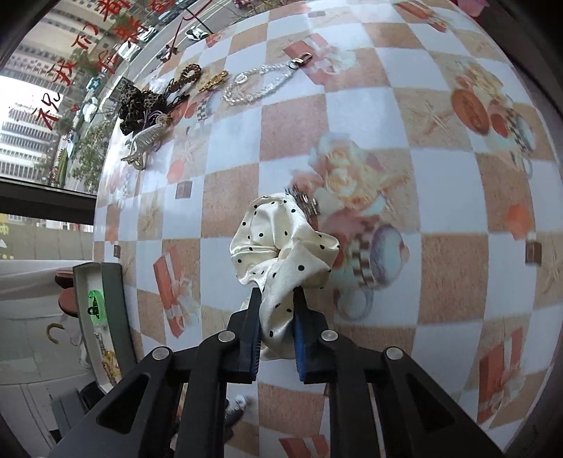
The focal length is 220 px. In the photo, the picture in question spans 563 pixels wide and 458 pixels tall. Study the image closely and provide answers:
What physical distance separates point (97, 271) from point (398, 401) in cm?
45.5

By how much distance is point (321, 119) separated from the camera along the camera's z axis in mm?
164

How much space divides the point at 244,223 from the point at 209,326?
11.7cm

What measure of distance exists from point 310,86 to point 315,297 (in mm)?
193

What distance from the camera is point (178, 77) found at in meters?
0.266

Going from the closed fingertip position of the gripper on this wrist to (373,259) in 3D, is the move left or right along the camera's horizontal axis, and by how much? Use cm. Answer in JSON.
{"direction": "right", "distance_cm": 6.8}

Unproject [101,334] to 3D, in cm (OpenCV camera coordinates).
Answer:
(-35.8, 19.3, 30.4)

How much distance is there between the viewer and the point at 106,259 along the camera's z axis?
0.295 meters

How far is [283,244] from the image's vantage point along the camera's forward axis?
0.379 ft

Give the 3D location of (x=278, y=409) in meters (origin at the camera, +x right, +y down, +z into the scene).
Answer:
(0.002, 0.161, 0.161)

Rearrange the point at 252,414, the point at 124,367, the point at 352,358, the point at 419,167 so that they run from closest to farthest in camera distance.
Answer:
1. the point at 352,358
2. the point at 419,167
3. the point at 252,414
4. the point at 124,367

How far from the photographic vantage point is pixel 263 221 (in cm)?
13.4

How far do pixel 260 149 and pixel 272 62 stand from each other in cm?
12.7

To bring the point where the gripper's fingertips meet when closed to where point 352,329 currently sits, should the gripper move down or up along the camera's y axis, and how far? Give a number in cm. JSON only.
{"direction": "down", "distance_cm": 2.9}

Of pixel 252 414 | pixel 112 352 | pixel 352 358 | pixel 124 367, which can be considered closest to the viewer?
pixel 352 358

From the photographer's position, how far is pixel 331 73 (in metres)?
0.161

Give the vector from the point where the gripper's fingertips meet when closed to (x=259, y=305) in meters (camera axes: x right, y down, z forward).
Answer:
(-0.009, -0.006, -0.030)

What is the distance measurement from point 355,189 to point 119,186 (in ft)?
1.189

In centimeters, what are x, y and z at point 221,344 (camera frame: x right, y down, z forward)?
(-2.0, 3.8, 7.1)

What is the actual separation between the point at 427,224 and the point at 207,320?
20.9 centimetres

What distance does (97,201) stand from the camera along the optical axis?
33.4cm

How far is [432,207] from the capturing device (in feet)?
0.411

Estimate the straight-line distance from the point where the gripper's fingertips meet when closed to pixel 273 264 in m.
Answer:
0.032

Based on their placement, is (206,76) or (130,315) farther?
(130,315)

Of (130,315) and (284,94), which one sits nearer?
(284,94)

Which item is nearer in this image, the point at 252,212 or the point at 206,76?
the point at 252,212

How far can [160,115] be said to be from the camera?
9.57 inches
